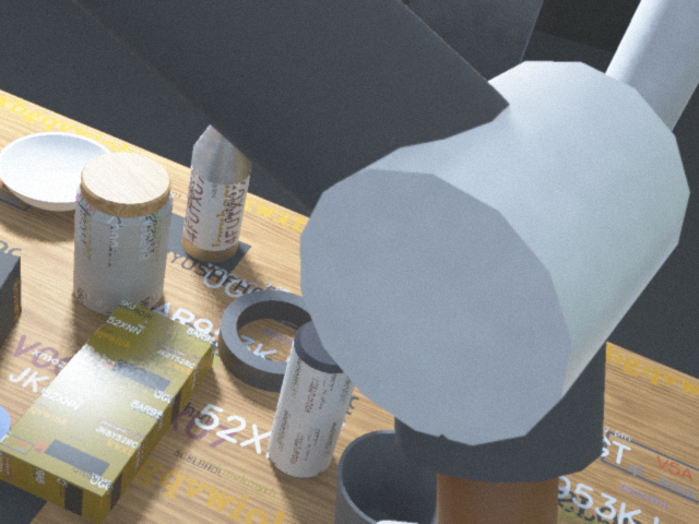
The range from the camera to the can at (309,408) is 71.1 cm.
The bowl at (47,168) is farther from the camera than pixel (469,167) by 72.0 cm.
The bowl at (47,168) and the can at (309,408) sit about 44.1 cm from each other.
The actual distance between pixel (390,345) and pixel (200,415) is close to 52.6 cm.
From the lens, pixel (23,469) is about 69.5 cm away.
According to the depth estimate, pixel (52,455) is 69.6 cm from the camera.
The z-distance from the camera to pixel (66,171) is 99.0 cm.
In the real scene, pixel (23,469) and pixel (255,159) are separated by 47.2 cm, point to point.
